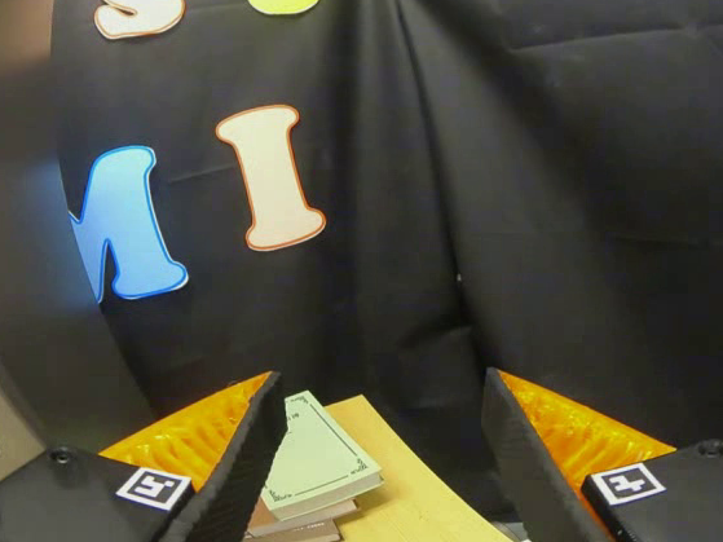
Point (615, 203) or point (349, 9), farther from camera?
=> Point (349, 9).
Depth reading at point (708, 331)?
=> 46.1 cm.
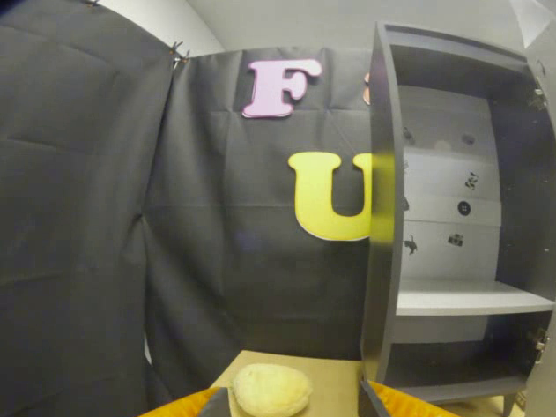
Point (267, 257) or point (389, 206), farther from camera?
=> Point (267, 257).
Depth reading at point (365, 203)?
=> 85.8 cm.
